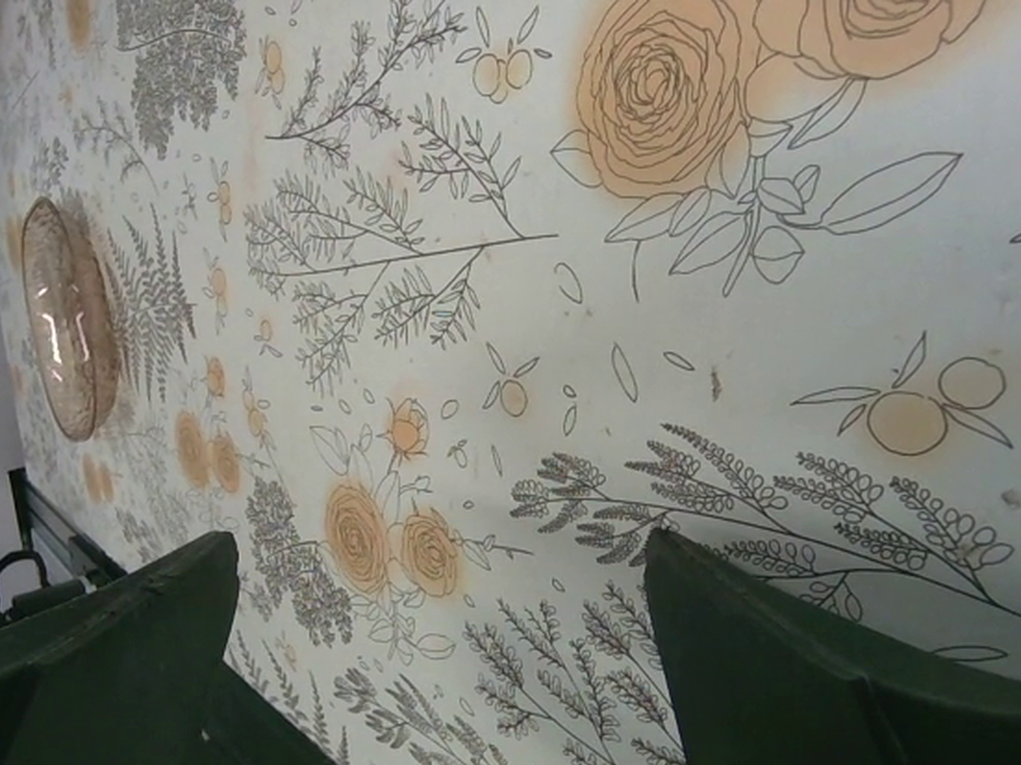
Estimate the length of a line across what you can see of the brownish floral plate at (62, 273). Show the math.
True size: about 14.0 cm
Edge pixels: (48, 199), (91, 434)
Size in pixels = sqrt((91 - 48)^2 + (434 - 199)^2) = 239 px
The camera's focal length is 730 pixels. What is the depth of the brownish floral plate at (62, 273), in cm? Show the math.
Distance from the camera = focal length * true size / size in pixels = 730 * 14.0 / 239 = 42.8 cm
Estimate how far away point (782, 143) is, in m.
0.124
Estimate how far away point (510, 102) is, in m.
0.168
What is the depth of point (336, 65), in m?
0.216
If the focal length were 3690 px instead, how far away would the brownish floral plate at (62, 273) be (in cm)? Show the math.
Distance from the camera = focal length * true size / size in pixels = 3690 * 14.0 / 239 = 216.2 cm
